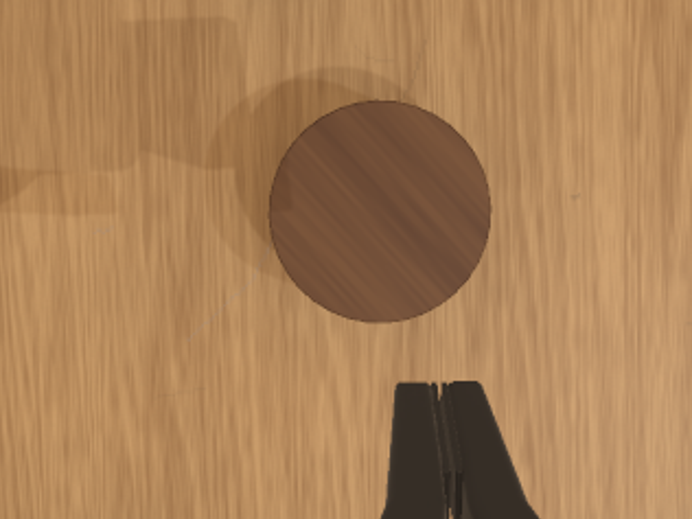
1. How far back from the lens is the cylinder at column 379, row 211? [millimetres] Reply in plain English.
The cylinder at column 379, row 211 is at a depth of 188 millimetres.
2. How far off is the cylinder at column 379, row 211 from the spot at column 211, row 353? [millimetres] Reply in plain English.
Measured in 3D, the distance from the spot at column 211, row 353 to the cylinder at column 379, row 211 is 64 millimetres.
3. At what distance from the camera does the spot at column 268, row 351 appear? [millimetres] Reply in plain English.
The range from the camera to the spot at column 268, row 351 is 214 millimetres.
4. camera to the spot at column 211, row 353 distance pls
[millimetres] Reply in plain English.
The distance between the lens and the spot at column 211, row 353 is 213 millimetres.
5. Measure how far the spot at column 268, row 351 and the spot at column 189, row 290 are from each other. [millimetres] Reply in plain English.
Measured point to point, the spot at column 268, row 351 and the spot at column 189, row 290 are 27 millimetres apart.
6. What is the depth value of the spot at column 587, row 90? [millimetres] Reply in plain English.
The spot at column 587, row 90 has a depth from the camera of 210 millimetres.
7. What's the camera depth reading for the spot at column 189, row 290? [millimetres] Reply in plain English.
From the viewpoint of this photo, the spot at column 189, row 290 is 211 millimetres away.
